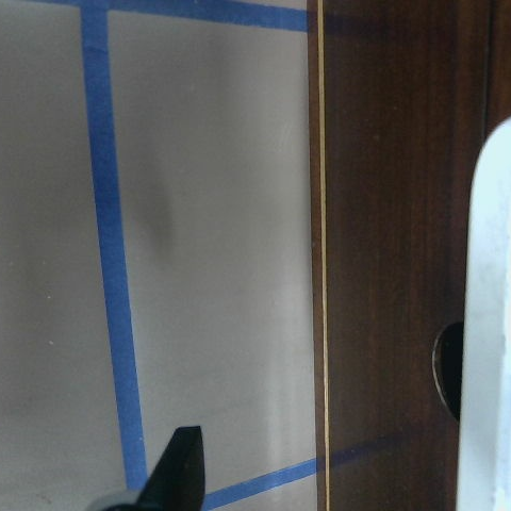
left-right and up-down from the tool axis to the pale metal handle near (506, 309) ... right by 3.0 cm and up by 5.2 cm
